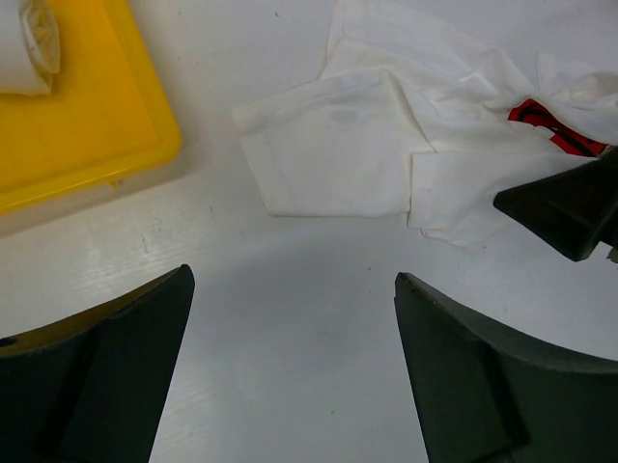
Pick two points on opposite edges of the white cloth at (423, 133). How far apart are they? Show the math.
Real size: about 22.5 cm
Edge pixels: (409, 226), (442, 21)
Apparent size = sqrt((442 - 409)^2 + (226 - 21)^2) = 208 px
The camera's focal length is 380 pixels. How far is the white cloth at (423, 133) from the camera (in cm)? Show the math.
Distance = focal length * real size / apparent size = 380 * 22.5 / 208 = 41.1 cm
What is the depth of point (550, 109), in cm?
37.6
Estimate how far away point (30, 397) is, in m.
0.064
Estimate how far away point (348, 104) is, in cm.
37.7
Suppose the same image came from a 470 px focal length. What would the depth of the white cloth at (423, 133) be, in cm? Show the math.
Distance = focal length * real size / apparent size = 470 * 22.5 / 208 = 50.8 cm
